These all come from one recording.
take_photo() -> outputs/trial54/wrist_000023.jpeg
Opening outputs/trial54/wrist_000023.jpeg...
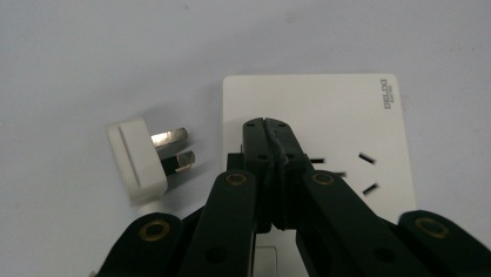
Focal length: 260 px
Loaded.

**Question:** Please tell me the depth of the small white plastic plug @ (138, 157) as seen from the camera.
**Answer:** 10.5 cm

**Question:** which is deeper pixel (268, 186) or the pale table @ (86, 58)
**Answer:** the pale table @ (86, 58)

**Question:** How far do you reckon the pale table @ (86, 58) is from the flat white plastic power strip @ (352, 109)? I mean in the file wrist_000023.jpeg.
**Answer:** 15.1 cm

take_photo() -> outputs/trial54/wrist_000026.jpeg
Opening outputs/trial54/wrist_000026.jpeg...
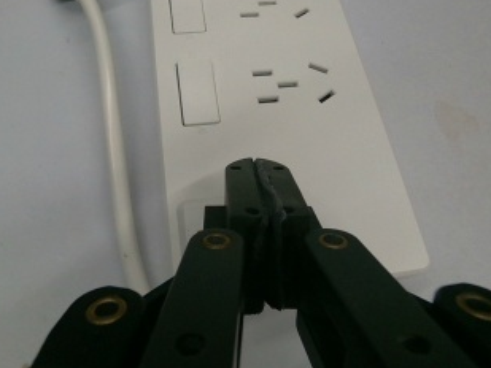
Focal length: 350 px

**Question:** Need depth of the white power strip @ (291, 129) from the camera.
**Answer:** 13.0 cm

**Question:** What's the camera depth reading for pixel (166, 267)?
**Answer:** 13.0 cm

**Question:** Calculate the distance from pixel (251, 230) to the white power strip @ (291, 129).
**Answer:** 6.2 cm

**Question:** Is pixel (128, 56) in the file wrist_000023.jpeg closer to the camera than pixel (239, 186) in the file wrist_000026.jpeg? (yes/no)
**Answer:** no

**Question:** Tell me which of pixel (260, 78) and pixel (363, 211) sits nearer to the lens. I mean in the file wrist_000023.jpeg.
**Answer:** pixel (363, 211)

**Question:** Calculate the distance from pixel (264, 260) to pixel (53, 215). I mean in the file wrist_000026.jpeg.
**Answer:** 9.6 cm

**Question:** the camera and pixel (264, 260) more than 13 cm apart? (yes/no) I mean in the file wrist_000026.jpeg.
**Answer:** no

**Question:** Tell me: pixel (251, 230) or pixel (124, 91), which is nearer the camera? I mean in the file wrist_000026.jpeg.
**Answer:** pixel (251, 230)

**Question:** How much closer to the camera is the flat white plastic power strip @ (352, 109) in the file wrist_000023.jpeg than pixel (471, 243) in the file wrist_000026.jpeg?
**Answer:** 2.8 cm

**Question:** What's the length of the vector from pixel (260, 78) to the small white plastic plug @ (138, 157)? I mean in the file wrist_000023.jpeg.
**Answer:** 6.5 cm

